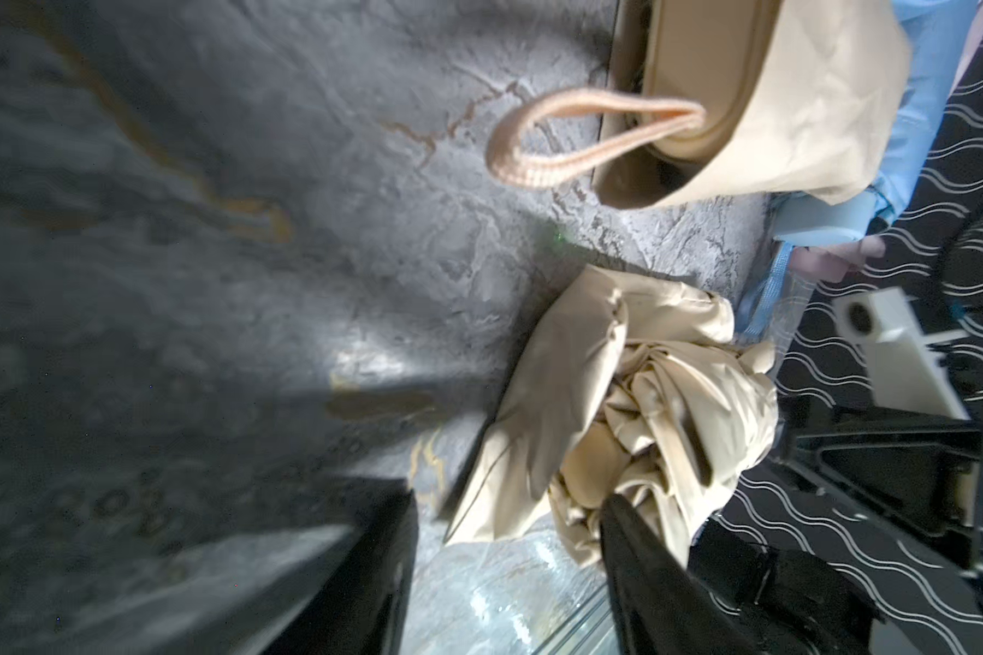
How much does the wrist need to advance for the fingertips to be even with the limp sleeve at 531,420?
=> 1.5 cm
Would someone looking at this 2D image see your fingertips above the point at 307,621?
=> yes
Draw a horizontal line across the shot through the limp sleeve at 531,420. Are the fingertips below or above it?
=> below
